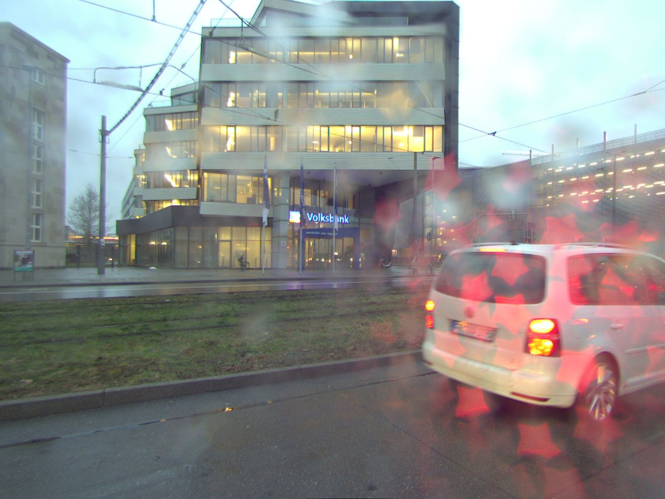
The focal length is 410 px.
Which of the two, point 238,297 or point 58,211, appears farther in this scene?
point 58,211

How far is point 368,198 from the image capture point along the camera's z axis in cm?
4423

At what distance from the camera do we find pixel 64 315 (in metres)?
8.96

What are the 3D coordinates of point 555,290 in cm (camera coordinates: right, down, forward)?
(189, 34, 337)

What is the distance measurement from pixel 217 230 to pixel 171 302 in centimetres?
2853

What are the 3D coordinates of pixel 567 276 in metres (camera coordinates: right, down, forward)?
(2.01, 0.22, 3.40)

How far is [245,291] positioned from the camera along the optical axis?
14.3 meters

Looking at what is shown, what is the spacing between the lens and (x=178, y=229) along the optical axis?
39.0 meters

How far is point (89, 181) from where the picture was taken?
247 feet

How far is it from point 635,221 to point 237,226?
72.0 meters

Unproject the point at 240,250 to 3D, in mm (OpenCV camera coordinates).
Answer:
(-8609, 68, 38622)

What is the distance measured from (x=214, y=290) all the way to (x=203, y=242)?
1014 inches

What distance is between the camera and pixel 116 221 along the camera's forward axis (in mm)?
54772

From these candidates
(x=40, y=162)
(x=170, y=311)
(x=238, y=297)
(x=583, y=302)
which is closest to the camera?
(x=583, y=302)

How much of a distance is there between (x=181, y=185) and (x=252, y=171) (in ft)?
69.4

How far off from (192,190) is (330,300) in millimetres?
46304

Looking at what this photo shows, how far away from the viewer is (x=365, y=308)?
998cm

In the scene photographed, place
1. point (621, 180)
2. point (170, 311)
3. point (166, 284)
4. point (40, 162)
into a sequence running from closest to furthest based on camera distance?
point (170, 311) → point (166, 284) → point (40, 162) → point (621, 180)

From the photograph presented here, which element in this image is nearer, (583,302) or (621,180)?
(583,302)

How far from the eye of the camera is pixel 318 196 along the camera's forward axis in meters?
50.8

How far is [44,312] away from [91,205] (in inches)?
2917

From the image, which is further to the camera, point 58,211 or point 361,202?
point 361,202

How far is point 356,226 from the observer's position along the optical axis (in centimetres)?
3921
